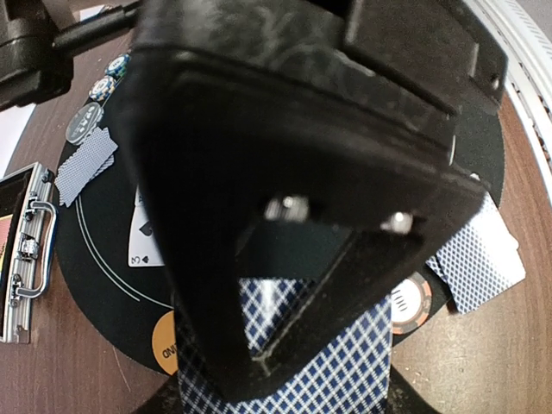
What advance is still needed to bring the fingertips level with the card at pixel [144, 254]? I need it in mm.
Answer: 116 mm
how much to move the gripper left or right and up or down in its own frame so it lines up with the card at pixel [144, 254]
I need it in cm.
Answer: 11.3 cm left, 2.9 cm down
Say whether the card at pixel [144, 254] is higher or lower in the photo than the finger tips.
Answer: higher
